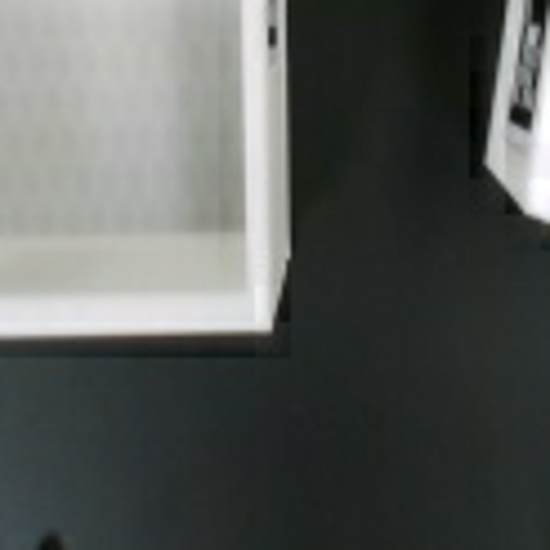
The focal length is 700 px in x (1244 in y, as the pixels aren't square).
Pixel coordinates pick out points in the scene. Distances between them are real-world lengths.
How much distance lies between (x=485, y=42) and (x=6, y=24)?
0.121 m

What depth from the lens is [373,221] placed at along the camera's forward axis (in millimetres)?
182

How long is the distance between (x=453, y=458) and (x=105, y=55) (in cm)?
10.8

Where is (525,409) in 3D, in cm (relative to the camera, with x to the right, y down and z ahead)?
(6.6, 2.0, 18.4)

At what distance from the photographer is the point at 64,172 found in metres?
0.187

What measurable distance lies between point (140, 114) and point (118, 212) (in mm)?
16

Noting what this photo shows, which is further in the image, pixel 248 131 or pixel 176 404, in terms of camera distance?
pixel 176 404

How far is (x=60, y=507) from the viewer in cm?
20.0

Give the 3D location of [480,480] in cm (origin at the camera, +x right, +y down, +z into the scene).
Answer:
(5.5, 3.1, 18.7)

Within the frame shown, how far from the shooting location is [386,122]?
0.179 m

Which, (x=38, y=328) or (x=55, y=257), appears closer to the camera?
(x=38, y=328)

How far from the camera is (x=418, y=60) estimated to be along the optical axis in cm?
17.6

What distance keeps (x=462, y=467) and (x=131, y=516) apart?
0.090 m

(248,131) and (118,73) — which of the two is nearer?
(248,131)

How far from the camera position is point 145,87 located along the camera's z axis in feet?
0.597

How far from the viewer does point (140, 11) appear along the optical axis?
0.590 feet

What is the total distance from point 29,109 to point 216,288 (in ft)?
0.223

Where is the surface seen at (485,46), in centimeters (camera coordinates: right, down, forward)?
(5.3, -3.2, 17.4)

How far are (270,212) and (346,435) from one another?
0.189 ft

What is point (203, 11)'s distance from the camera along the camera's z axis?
0.178 meters

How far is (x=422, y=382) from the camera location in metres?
0.185
